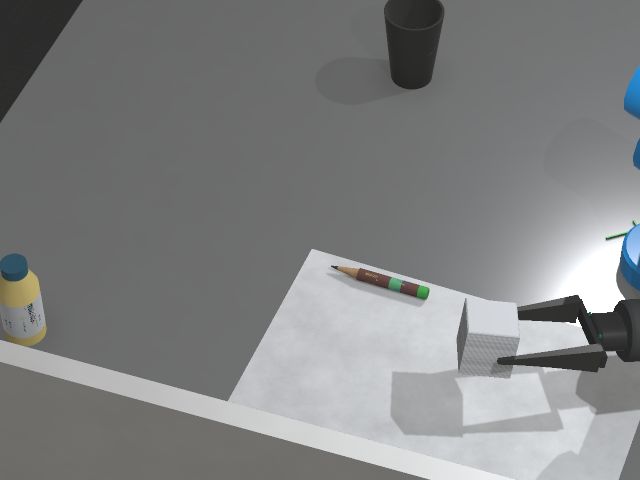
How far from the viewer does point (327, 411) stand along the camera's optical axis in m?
2.02

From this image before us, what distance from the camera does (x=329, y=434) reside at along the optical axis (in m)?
1.36

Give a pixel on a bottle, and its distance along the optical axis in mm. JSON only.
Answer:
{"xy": [20, 302], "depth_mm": 2028}

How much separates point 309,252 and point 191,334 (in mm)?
185

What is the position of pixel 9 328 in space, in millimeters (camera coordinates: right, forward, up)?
(-349, 2064, -99)

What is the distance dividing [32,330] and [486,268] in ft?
1.75

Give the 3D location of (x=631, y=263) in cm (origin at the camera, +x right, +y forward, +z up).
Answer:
(36.0, 212.2, -2.7)

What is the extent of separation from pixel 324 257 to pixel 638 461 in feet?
1.47

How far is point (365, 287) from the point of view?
214.1 centimetres

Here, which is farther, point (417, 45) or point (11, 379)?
point (417, 45)

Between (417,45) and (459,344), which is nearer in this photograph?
(459,344)

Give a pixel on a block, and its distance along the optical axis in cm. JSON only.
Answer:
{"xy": [487, 337], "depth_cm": 182.7}

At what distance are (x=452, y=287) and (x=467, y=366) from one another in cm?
29.8

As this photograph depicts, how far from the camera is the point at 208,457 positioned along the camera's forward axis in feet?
4.62

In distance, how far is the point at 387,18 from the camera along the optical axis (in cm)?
230.6

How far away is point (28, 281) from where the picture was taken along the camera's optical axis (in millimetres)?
2025

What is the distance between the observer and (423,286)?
212.3cm

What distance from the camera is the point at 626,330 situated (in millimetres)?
1876
